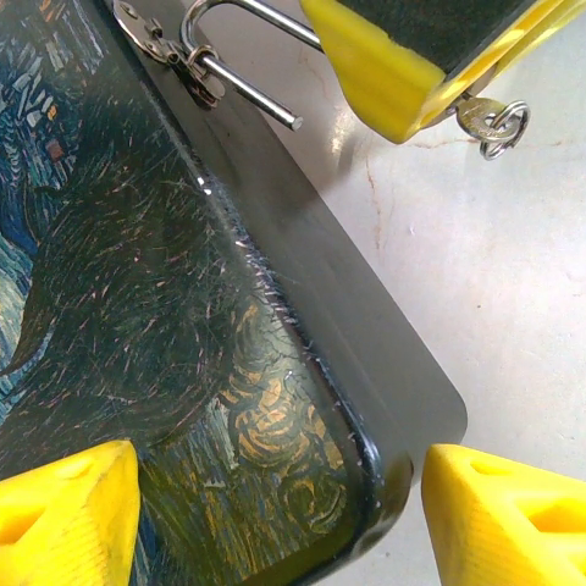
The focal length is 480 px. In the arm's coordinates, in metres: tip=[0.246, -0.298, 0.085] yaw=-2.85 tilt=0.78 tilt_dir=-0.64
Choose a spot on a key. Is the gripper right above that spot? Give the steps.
Key: pixel (491, 119)
Spot straight below the gripper: (283, 470)
Gap right in the image ≈ 0.040 m
Gap up in the image ≈ 0.074 m
Image right, in the arm's axes = (cos(yaw), sin(yaw)) = (cos(-2.85), sin(-2.85)) = (-0.958, -0.287)
Image up, in the arm's axes = (-sin(yaw), cos(yaw)) = (0.287, -0.958)
Move = gap right × image right + gap up × image up = 0.040 × (-0.958, -0.287) + 0.074 × (0.287, -0.958) = (-0.017, -0.082) m
New position = tip + move = (0.246, -0.298) + (-0.017, -0.082) = (0.229, -0.380) m
Length of the move = √((-0.017)² + (-0.082)²) = 0.084 m
Lined up (within 0.02 m)? 0.084 ≥ 0.02, so no
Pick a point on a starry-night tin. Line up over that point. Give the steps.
Starry-night tin: pixel (66, 270)
Spot straight below the gripper: (283, 470)
Gap right in the image ≈ -0.043 m
Gap up in the image ≈ 0.041 m
Image right, in the arm's axes = (cos(yaw), sin(yaw)) = (cos(-2.85), sin(-2.85)) = (-0.958, -0.287)
Image up, in the arm's axes = (-sin(yaw), cos(yaw)) = (0.287, -0.958)
Move = gap right × image right + gap up × image up = -0.043 × (-0.958, -0.287) + 0.041 × (0.287, -0.958) = (0.053, -0.027) m
New position = tip + move = (0.246, -0.298) + (0.053, -0.027) = (0.299, -0.325) m
Length of the move = √(0.053² + (-0.027)²) = 0.059 m
Lined up to begin with (within 0.02 m)? 0.059 ≥ 0.02, so no
